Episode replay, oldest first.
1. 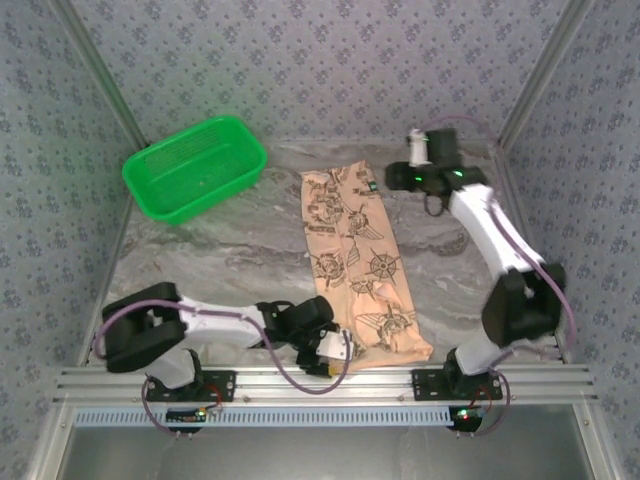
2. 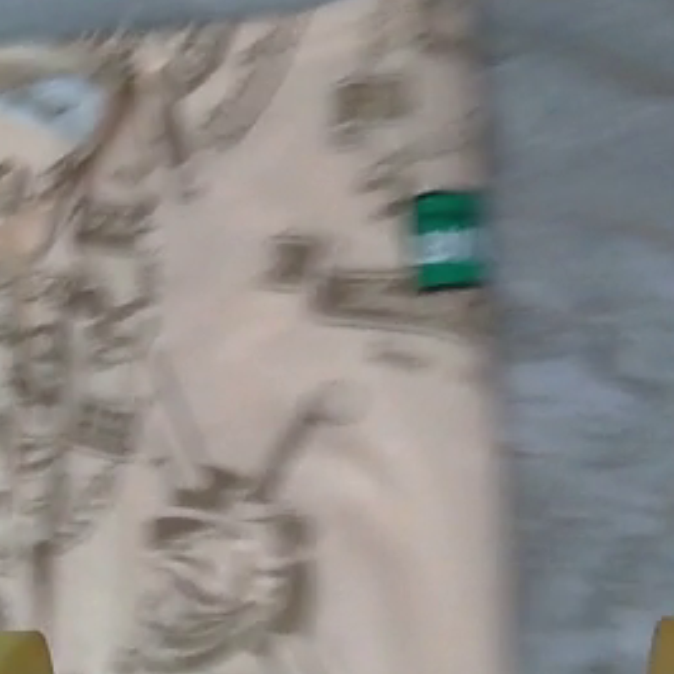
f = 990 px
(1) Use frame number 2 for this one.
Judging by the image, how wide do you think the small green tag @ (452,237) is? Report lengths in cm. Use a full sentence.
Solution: In reality, the small green tag @ (452,237) is 2.6 centimetres wide.
